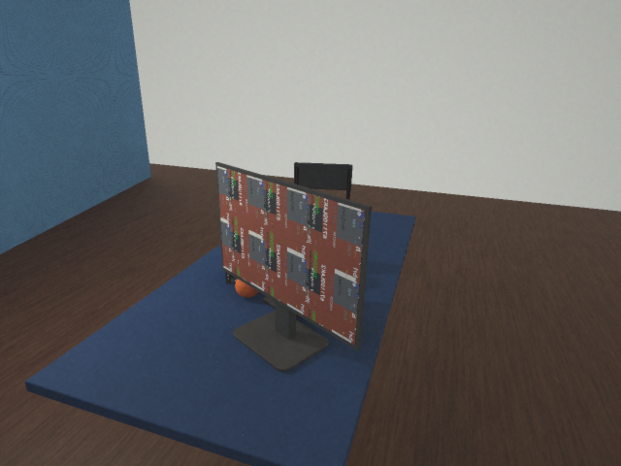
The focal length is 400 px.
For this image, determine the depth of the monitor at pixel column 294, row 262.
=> Its depth is about 0.94 metres.
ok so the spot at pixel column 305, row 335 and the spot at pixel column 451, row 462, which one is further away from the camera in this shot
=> the spot at pixel column 451, row 462
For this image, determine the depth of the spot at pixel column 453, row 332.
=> It's about 2.45 metres away.
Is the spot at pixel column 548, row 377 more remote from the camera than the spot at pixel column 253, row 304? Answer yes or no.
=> Yes
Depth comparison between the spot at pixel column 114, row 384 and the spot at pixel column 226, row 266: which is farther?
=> It would be the spot at pixel column 226, row 266.
